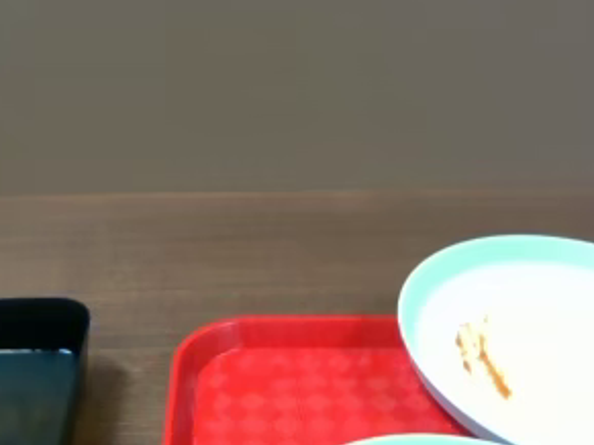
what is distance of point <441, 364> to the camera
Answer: around 37.8 cm
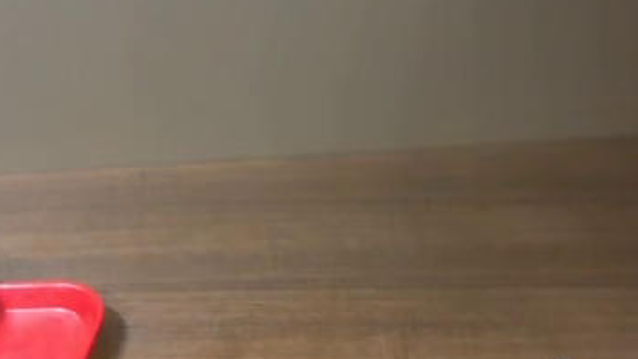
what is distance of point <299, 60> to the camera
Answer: around 57.9 cm
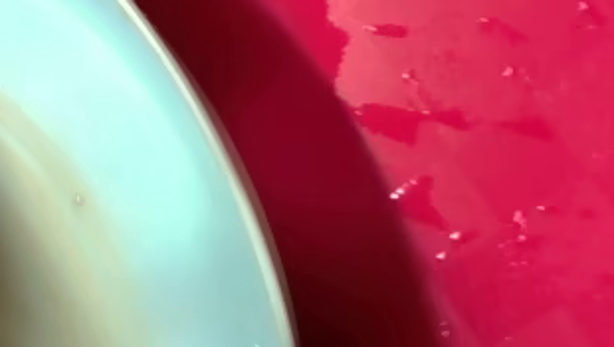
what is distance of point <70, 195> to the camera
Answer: around 10.7 cm
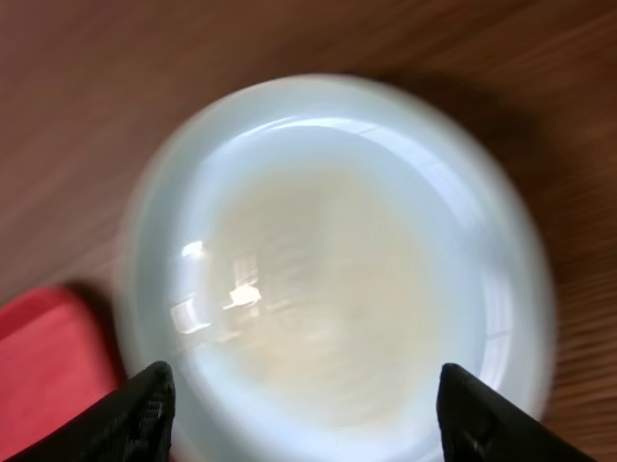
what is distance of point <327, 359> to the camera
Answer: around 19.6 cm
